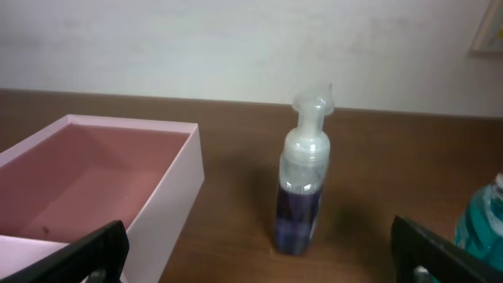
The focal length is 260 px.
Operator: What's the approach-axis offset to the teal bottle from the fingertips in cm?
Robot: 4.8 centimetres
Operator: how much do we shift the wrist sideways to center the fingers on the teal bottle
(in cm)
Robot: 14.1 centimetres right
